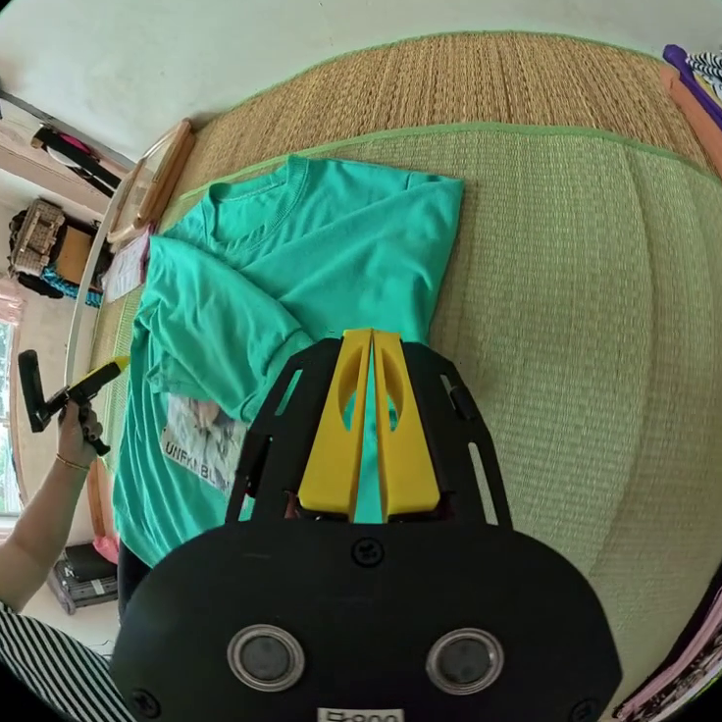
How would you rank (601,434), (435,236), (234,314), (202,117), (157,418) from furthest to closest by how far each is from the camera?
1. (202,117)
2. (157,418)
3. (234,314)
4. (435,236)
5. (601,434)

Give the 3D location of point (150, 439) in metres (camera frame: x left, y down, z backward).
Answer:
(0.400, 0.157, -0.428)

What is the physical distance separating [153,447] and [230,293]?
1.104 ft

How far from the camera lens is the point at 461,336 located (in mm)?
247

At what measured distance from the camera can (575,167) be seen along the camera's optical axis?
7.65 inches

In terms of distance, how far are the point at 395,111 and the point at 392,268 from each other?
0.277 m

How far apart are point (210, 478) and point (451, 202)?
0.478 m

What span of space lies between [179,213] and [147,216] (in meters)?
0.136

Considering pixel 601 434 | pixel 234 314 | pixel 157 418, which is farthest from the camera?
pixel 157 418

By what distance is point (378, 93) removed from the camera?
12.44 inches

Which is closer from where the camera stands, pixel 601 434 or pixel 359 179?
pixel 601 434

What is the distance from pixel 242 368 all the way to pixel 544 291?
1.147ft

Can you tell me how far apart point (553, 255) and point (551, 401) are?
0.136m

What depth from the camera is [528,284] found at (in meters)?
0.221

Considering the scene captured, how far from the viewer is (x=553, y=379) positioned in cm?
20.4

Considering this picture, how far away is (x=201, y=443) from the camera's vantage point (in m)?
0.378

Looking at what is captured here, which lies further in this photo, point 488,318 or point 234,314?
point 234,314

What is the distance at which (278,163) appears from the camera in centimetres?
38.8

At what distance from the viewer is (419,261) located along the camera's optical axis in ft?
0.814

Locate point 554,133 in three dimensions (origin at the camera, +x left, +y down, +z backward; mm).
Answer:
(-228, -262, -202)

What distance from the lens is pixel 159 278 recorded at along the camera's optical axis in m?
0.490

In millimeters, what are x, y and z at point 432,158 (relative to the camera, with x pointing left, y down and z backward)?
(-86, -244, -271)

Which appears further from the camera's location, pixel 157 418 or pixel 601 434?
pixel 157 418
